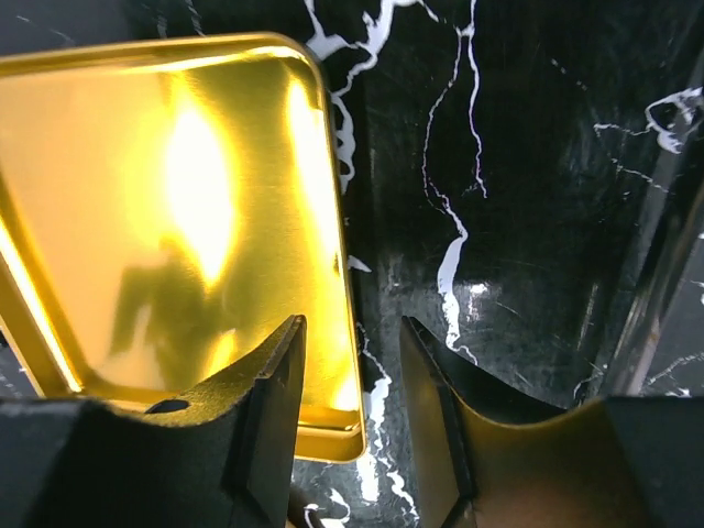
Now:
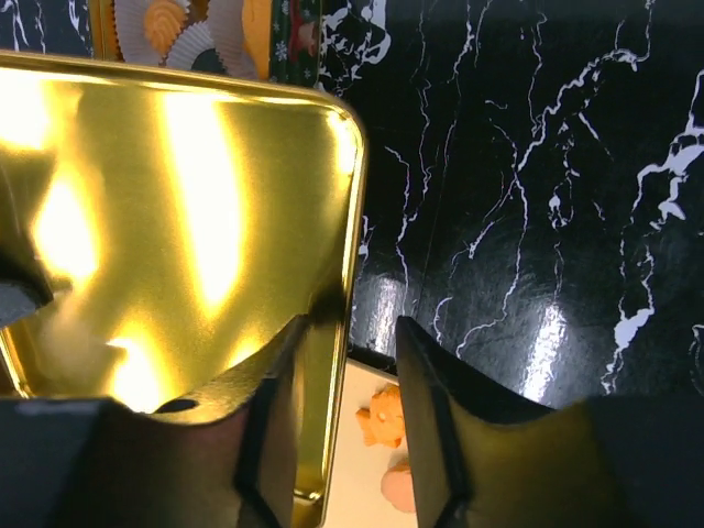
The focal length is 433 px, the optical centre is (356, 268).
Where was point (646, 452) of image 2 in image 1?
on the gripper
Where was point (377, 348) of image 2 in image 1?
hidden
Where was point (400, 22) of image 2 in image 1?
out of view
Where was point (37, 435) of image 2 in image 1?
on the gripper
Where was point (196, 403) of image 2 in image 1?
on the gripper
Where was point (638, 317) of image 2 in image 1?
[379, 388]
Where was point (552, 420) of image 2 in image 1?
on the gripper
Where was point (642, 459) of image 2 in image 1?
on the gripper
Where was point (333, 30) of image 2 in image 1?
out of view
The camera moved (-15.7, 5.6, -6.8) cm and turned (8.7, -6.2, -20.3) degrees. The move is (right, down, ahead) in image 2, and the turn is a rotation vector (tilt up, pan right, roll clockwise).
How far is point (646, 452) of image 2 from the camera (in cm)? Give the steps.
Match in image 1: it moves with the camera, so can't triangulate
Depth ≈ 3.1 cm
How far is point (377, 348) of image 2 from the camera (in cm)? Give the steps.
Match in image 1: hidden, so can't triangulate
Depth ≈ 32.9 cm
